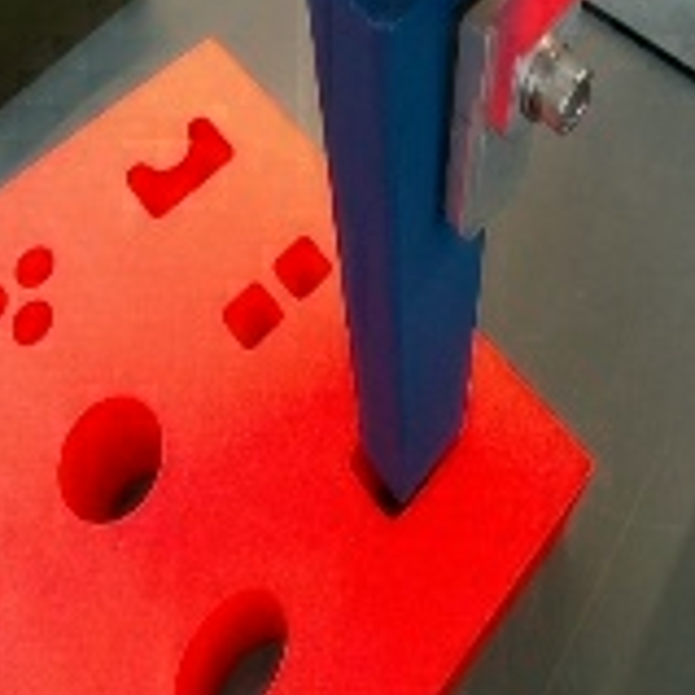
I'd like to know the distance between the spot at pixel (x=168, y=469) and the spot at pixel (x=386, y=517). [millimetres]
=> 76
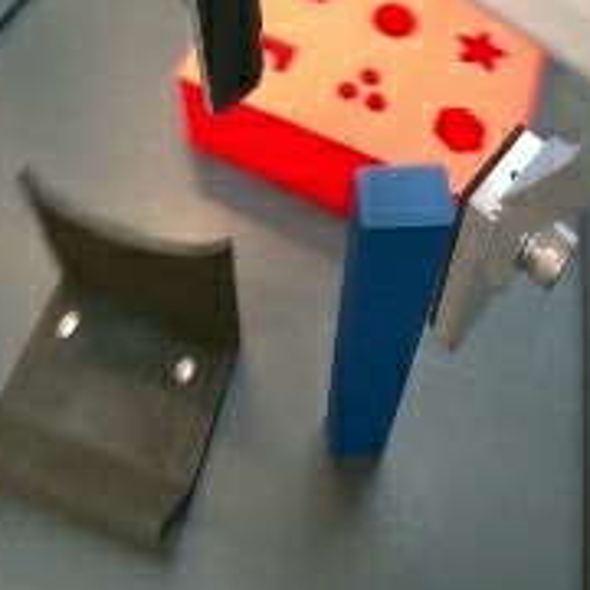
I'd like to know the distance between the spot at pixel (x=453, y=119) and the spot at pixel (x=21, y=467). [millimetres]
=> 297
